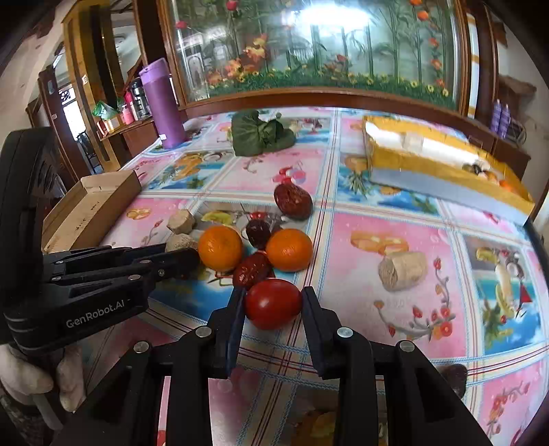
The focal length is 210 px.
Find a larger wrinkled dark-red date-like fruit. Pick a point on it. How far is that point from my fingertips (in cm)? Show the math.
Where the fingertips would meet: pixel (273, 294), depth ≈ 12.9 cm
Larger wrinkled dark-red date-like fruit: pixel (254, 268), depth ≈ 14.1 cm
Ahead = object depth - fingertip depth = 14.1 - 12.9 = 1.2 cm
Right of the fingertips ≈ -1.3 cm
Down from the fingertips ≈ -1.5 cm
Total distance = √(ahead² + right² + down²) = √(1.2² + (-1.3)² + (-1.5)²) = 2.3 cm
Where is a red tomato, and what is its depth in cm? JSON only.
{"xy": [273, 301], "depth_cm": 10.6}
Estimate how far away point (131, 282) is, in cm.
8.2
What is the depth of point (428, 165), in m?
0.168
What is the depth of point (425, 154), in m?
0.267
